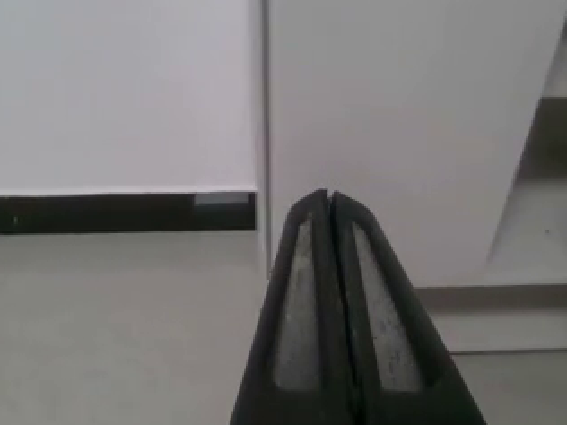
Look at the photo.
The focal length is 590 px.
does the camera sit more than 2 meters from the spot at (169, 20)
No

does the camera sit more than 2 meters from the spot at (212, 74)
No

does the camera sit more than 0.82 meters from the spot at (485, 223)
No

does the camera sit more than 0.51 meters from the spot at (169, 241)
Yes

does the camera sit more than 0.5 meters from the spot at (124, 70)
Yes

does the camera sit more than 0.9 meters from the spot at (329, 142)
No

